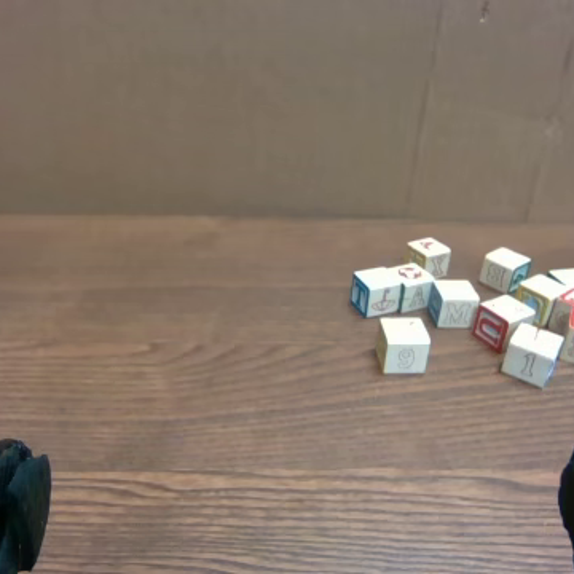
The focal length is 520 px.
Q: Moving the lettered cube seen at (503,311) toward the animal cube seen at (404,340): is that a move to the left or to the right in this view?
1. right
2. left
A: 2
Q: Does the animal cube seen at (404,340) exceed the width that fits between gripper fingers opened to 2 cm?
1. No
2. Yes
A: 2
